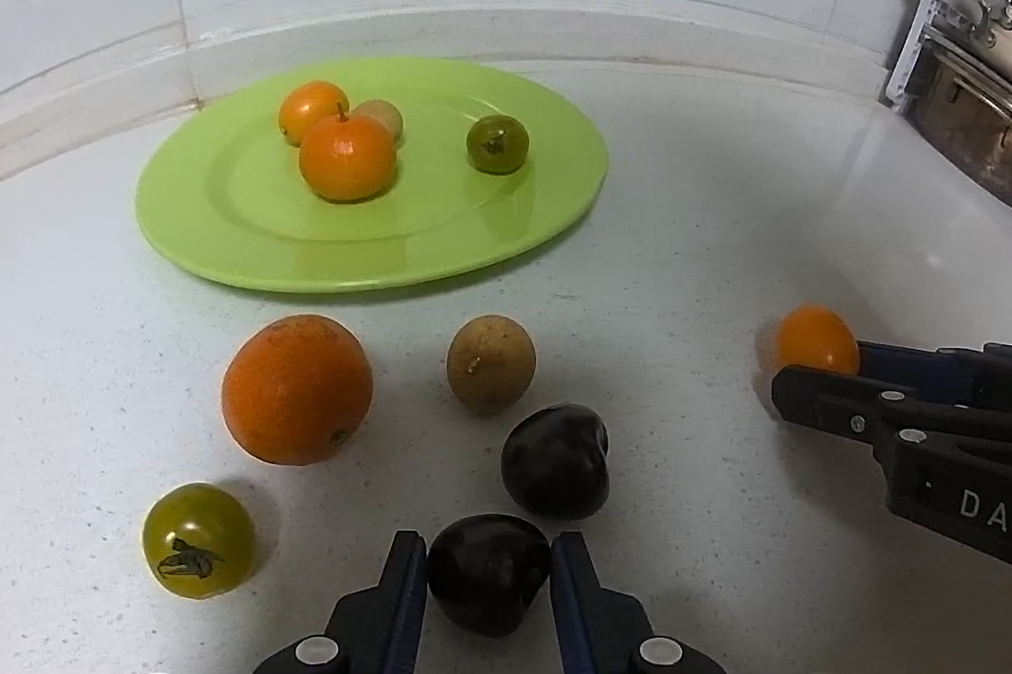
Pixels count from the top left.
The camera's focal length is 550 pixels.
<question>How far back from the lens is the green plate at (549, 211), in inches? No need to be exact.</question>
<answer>Roughly 8 inches.</answer>
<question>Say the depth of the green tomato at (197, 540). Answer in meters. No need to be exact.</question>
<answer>The depth is 0.11 meters.</answer>
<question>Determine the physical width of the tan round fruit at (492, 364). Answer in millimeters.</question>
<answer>My estimate is 27 millimeters.</answer>
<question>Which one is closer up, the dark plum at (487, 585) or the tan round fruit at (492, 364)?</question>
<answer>That's the dark plum.</answer>
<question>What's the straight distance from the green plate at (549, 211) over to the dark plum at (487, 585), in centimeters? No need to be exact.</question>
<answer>roughly 15 centimeters</answer>
